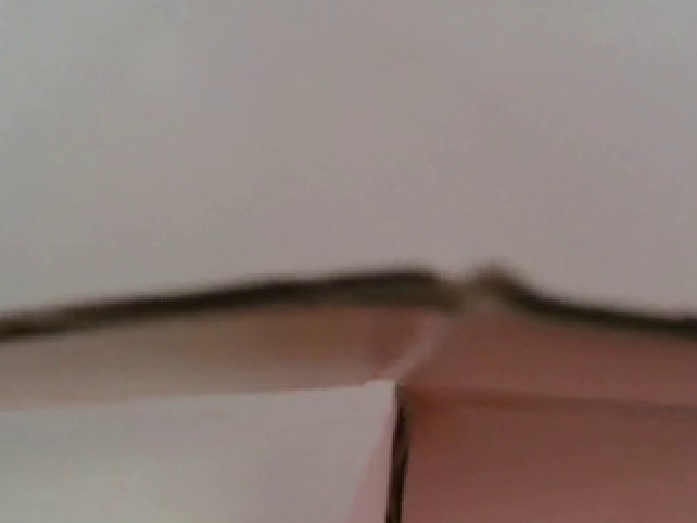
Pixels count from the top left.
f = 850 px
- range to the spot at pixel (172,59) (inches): 8.5
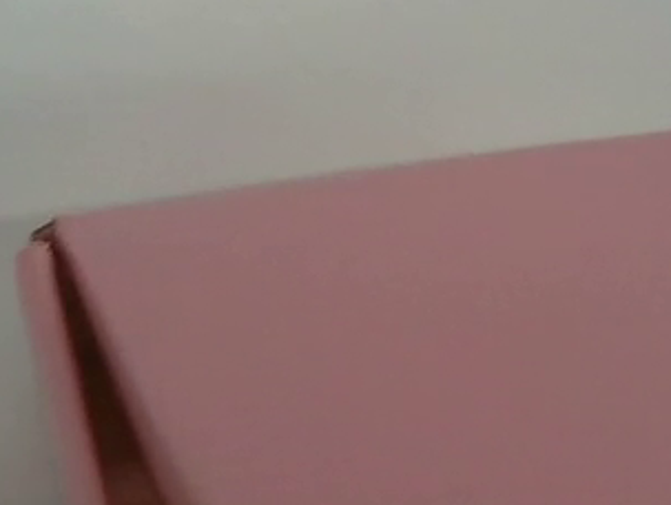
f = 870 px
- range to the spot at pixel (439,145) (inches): 8.2
